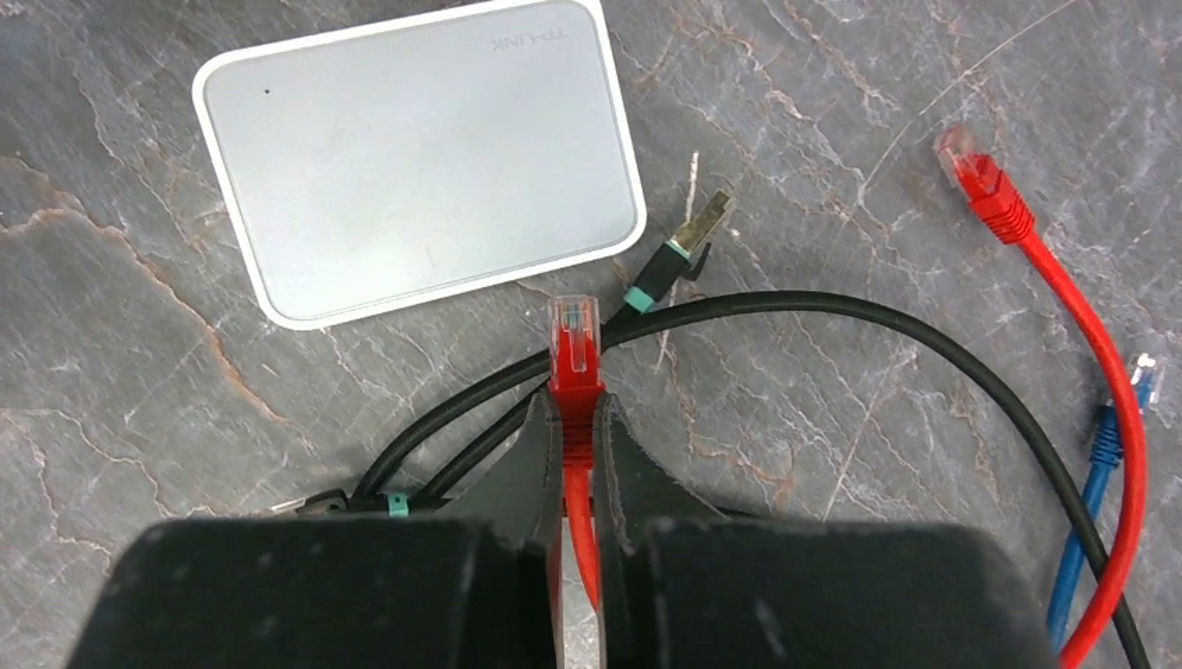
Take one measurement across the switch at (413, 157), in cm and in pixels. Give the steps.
Physical size ~ 10.3 cm
Opposite edges: (224, 201), (625, 109)
Apparent size = sqrt((625 - 224)**2 + (201 - 109)**2) = 411 px
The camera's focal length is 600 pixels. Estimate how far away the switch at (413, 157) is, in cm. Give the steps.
Distance = focal length * physical size / apparent size = 600 * 10.3 / 411 = 15.0 cm
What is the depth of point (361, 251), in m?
0.154
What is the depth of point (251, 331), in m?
0.173
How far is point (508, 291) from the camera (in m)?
0.183
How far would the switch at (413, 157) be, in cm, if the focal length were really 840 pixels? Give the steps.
Distance = focal length * physical size / apparent size = 840 * 10.3 / 411 = 21.1 cm
